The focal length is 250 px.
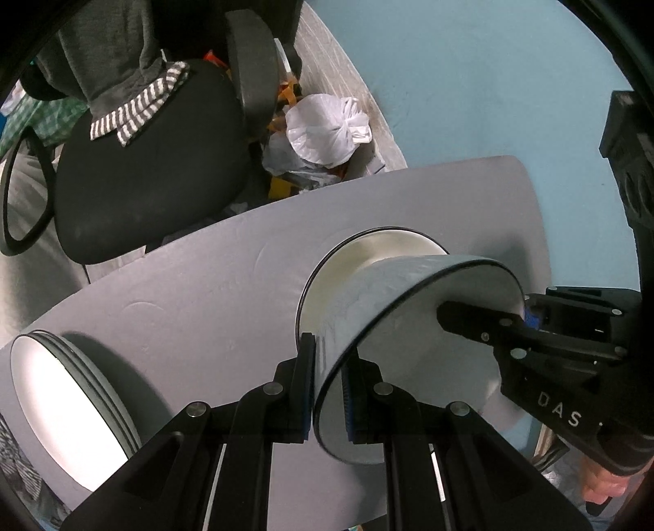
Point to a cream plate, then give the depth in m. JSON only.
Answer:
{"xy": [388, 245], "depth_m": 0.145}

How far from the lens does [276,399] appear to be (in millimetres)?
70

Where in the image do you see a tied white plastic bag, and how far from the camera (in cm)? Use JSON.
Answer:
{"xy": [327, 127], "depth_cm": 50.7}

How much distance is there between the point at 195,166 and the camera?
348mm

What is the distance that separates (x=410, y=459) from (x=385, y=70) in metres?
0.597

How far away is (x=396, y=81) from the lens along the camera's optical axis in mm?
384

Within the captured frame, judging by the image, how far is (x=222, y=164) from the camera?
35.9 centimetres

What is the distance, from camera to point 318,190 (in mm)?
169

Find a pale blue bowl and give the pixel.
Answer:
(368, 302)

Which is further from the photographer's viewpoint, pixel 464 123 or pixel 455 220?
pixel 464 123

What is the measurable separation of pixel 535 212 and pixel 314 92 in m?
0.802

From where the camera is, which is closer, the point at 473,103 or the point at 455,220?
the point at 455,220

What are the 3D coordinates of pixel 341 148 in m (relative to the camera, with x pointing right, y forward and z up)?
(0.034, 0.537, 0.298)

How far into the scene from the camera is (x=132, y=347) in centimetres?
13.8

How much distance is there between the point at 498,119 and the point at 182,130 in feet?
1.677

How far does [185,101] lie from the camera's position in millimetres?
333

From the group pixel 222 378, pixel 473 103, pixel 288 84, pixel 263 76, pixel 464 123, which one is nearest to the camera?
pixel 222 378

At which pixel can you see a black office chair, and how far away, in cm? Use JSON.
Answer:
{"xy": [151, 172], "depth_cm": 32.9}

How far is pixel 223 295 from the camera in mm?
155

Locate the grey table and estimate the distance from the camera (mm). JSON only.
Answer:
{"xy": [196, 294], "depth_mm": 151}

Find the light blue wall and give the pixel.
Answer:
(491, 82)

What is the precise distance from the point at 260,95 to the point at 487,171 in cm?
25.8

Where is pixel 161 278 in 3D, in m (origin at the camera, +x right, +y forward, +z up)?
(-0.112, 0.145, -0.002)
